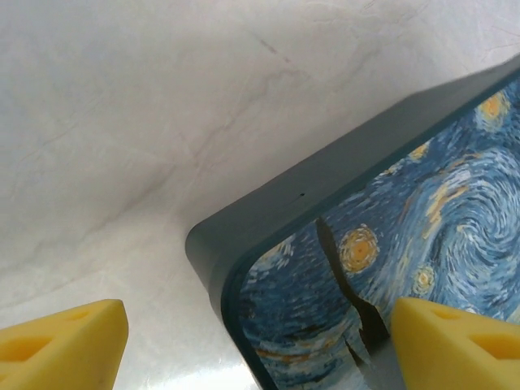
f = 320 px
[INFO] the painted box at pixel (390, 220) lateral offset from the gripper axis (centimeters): 3.8 to the right
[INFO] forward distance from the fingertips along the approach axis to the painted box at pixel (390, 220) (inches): 0.4
